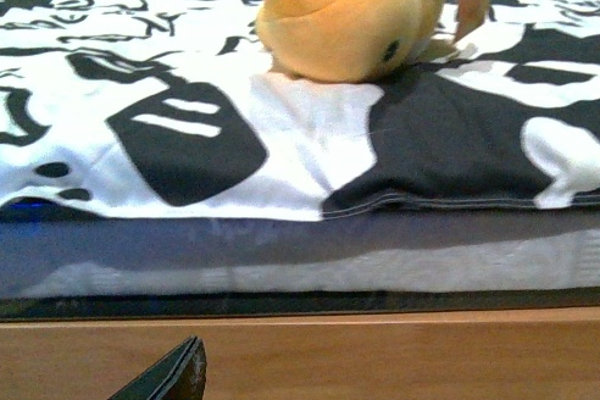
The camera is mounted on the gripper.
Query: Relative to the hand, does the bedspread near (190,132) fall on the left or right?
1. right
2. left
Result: 2. left
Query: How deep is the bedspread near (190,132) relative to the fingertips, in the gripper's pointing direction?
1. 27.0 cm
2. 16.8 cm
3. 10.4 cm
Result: 2. 16.8 cm
